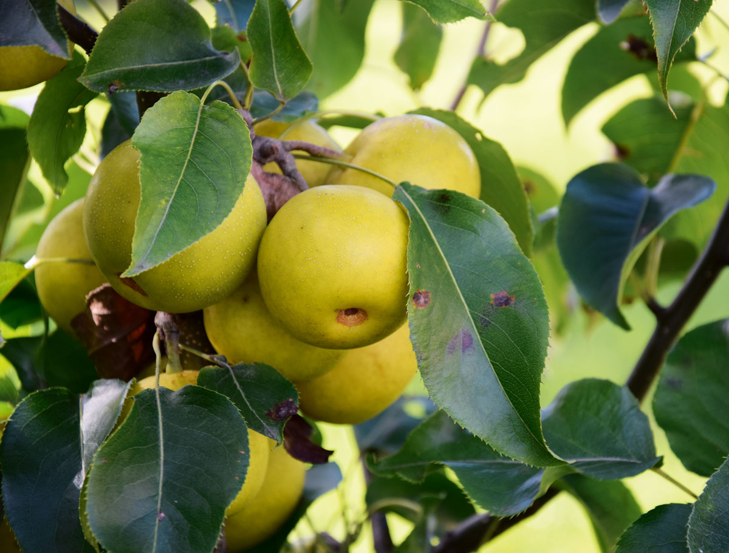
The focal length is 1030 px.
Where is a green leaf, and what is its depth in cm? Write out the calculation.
Pixel: (476, 320)
Edge pixels: (438, 192), (517, 458)
Size in pixels = √((517 - 438)² + (458 - 192)²) = 277 px
Physical size ≈ 10.2 cm
Distance = focal length · physical size / size in pixels = 1030 · 10.2 / 277 = 37.9 cm
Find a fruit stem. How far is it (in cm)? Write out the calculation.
Pixel: (346, 166)
Edge pixels: (291, 153), (397, 183)
Size in pixels = √((397 - 291)² + (183 - 153)²) = 110 px
Physical size ≈ 4.4 cm
Distance = focal length · physical size / size in pixels = 1030 · 4.4 / 110 = 41.2 cm
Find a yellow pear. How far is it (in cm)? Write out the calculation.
Pixel: (185, 266)
Edge pixels: (84, 207), (248, 273)
Size in pixels = √((248 - 84)² + (273 - 207)²) = 177 px
Physical size ≈ 6.4 cm
Distance = focal length · physical size / size in pixels = 1030 · 6.4 / 177 = 37.2 cm
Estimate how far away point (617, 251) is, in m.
0.533
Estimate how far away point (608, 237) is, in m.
0.540
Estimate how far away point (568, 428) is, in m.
0.465
